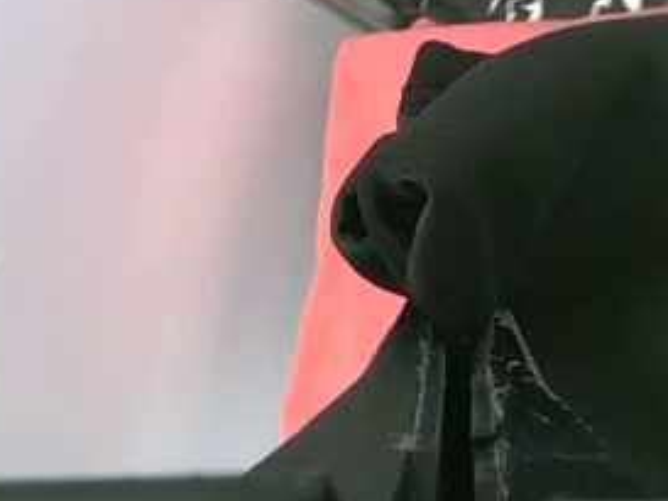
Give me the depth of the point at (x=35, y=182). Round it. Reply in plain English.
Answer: Looking through the camera, the point at (x=35, y=182) is about 15 inches away.
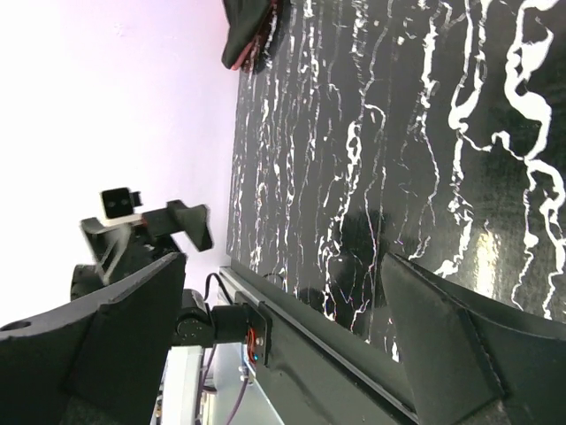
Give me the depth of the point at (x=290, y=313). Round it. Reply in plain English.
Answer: Looking through the camera, the point at (x=290, y=313) is about 18 inches away.
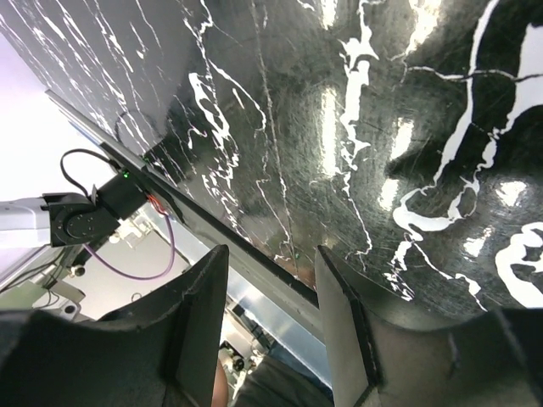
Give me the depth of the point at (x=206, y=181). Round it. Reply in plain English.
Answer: Looking through the camera, the point at (x=206, y=181) is about 12 inches away.
